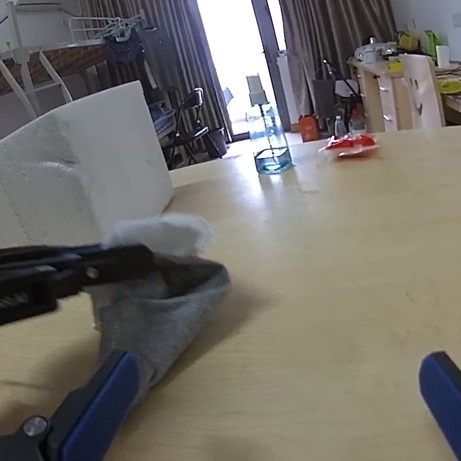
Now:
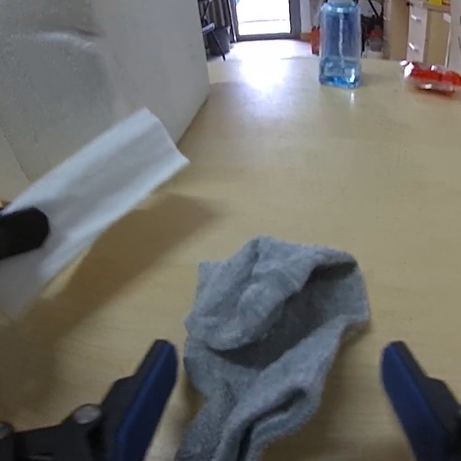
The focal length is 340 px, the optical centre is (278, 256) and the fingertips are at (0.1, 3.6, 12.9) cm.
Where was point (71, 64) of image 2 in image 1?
[62, 183]
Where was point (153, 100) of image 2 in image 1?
[122, 204]
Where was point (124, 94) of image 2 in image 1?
[99, 202]
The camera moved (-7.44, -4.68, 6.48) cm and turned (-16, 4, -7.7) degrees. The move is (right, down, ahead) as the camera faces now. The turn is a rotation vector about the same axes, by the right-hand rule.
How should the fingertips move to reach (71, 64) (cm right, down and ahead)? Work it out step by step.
Match in image 1: (62, 183)
Lens distortion: too large to triangulate
Estimated depth ≈ 13.6 cm
Right of the camera ≈ -11.2 cm
Down from the camera ≈ -10.4 cm
From the fingertips = (right, down, depth) − fingertips = (-11.2, -10.4, 13.6) − (0.1, 3.6, 12.9) = (-11.3, -14.0, 0.7) cm
Between the fingers? no
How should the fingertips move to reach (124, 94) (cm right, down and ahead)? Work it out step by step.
Match in image 1: (99, 202)
Lens distortion: too large to triangulate
Estimated depth ≈ 16.5 cm
Right of the camera ≈ -8.9 cm
Down from the camera ≈ -9.3 cm
From the fingertips = (right, down, depth) − fingertips = (-8.9, -9.3, 16.5) − (0.1, 3.6, 12.9) = (-9.0, -12.9, 3.6) cm
Between the fingers? no
